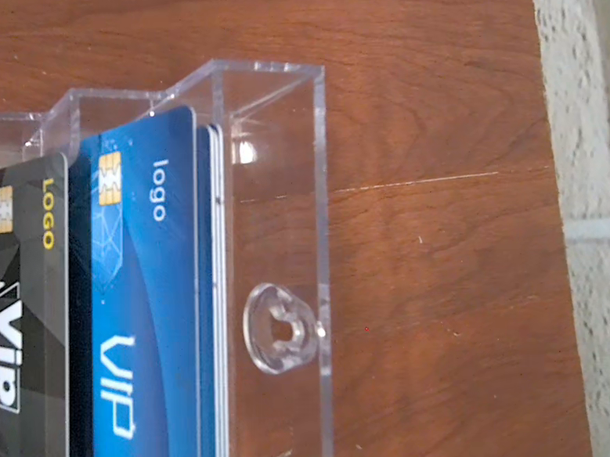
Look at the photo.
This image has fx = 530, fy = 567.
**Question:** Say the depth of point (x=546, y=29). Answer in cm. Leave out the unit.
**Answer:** 29.1

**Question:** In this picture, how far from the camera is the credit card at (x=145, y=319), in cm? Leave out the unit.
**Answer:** 10.5

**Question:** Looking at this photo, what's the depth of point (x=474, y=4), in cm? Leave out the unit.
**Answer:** 28.0

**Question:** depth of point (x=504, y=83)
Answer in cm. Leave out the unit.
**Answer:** 28.6

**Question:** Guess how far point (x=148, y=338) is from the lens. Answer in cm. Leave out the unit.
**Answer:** 10.4

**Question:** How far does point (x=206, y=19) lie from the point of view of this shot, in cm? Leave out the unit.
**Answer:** 20.5

